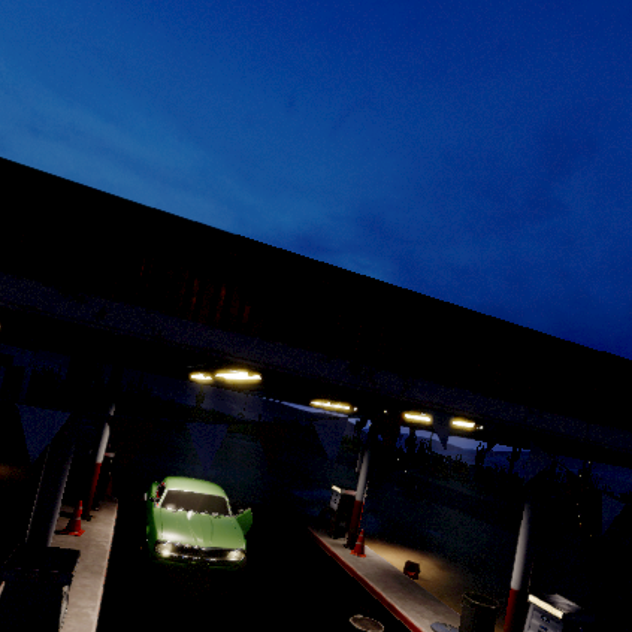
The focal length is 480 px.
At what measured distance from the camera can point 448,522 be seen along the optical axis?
21.3 metres

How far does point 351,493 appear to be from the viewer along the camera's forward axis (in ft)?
46.2

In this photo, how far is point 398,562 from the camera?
13.3m

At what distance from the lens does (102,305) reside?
9.52 feet

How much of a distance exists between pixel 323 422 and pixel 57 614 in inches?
136

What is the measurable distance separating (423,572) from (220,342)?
40.9 ft

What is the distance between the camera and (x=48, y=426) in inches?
118

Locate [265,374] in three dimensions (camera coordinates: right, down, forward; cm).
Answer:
(-66, 77, 613)

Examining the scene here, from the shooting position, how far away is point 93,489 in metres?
11.0

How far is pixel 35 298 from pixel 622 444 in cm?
479

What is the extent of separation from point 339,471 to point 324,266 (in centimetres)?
3442

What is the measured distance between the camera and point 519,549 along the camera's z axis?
780 cm

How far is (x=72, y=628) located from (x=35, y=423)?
5004 mm

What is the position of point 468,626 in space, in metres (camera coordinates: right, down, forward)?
(2.71, 5.52, 7.91)

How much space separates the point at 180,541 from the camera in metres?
8.75

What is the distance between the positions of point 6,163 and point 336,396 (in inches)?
225

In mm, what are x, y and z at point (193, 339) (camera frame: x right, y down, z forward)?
(-790, 163, 3061)

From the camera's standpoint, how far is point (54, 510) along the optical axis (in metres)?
5.32
